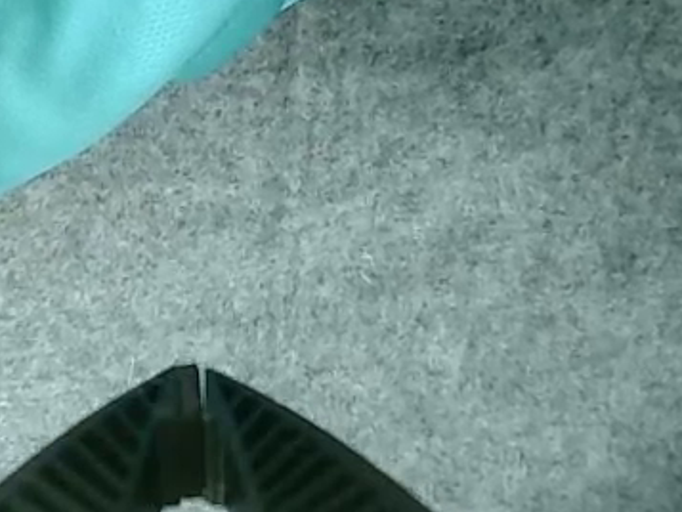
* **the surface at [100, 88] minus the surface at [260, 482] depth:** 71 millimeters
